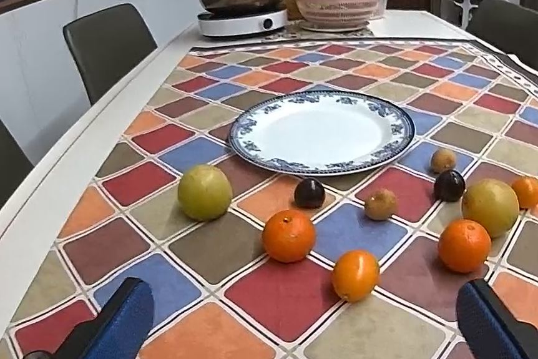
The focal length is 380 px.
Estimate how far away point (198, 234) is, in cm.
31.8
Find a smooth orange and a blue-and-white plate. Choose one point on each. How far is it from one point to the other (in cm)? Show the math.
Smooth orange: at (289, 233), depth ≈ 27.2 cm
Blue-and-white plate: at (327, 132), depth ≈ 46.1 cm
Gap in the image plane ≈ 10.1 cm
Depth gap = 46.1 − 27.2 = 18.9 cm
Total distance = √(gap in the image plane² + depth gap²) = √(10.1² + 18.9²) = 21.4 cm
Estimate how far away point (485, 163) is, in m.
0.392
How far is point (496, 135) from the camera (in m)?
0.447
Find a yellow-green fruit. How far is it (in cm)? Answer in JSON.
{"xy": [490, 202], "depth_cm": 27.3}
